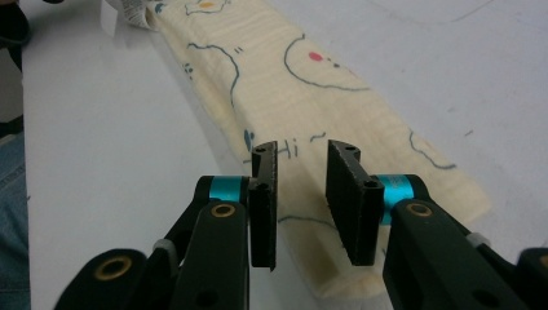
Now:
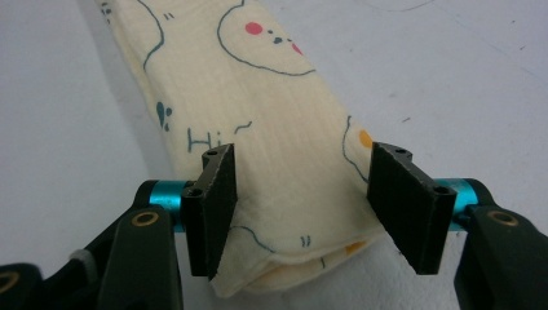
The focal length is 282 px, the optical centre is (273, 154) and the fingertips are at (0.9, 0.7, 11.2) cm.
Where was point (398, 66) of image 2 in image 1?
[455, 79]
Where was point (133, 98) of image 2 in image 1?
[218, 141]
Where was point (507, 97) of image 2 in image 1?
out of view
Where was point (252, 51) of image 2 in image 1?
[317, 73]
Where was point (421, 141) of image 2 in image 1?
[488, 153]
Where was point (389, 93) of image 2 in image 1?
[448, 108]
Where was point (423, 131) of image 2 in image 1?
[489, 142]
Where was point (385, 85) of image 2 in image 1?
[443, 101]
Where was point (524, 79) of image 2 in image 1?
out of view
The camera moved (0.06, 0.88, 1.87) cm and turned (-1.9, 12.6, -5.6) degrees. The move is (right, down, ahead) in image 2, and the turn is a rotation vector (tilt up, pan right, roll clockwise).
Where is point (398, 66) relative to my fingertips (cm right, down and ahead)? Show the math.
In image 1: (455, 79)
Lens distortion: small
Corrected for the turn = (455, 79) rotated by (1.9, -12.6, 5.6) degrees = (384, 91)
Shift in y = 91 - 66 = 25 px
Pixels from centre = 91 - 154 = -63 px
Depth = (focal length × move down - pixels from centre × move ahead) / shift = (282 × 0.88 - (-63) × 1.87) / 25 = (248.16 - (-117.81)) / 25 = 365.97 / 25 = 14.6 cm
Right of the camera = (x - centre x) × depth / focal length = (398 - 273) × 14.6 / 282 = 6.5 cm
Down from the camera = (y - centre y) × depth / focal length = (66 - 154) × 14.6 / 282 = -4.6 cm
From the fingertips = (right, down, depth) - fingertips = (6.5, -4.6, 14.6) - (0.9, 0.7, 11.2) = (5.6, -5.3, 3.4) cm
Between the fingers? no
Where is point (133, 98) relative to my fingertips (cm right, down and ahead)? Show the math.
In image 1: (218, 141)
Lens distortion: small
Corrected for the turn = (218, 141) rotated by (1.9, -12.6, 5.6) degrees = (152, 121)
Shift in y = 121 - 98 = 23 px
Pixels from centre = 121 - 154 = -33 px
Depth = (focal length × move down - pixels from centre × move ahead) / shift = (282 × 0.88 - (-33) × 1.87) / 23 = (248.16 - (-61.71)) / 23 = 309.87 / 23 = 13.5 cm
Right of the camera = (x - centre x) × depth / focal length = (133 - 273) × 13.5 / 282 = -6.7 cm
Down from the camera = (y - centre y) × depth / focal length = (98 - 154) × 13.5 / 282 = -2.7 cm
From the fingertips = (right, down, depth) - fingertips = (-6.7, -2.7, 13.5) - (0.9, 0.7, 11.2) = (-7.6, -3.4, 2.3) cm
Between the fingers? no
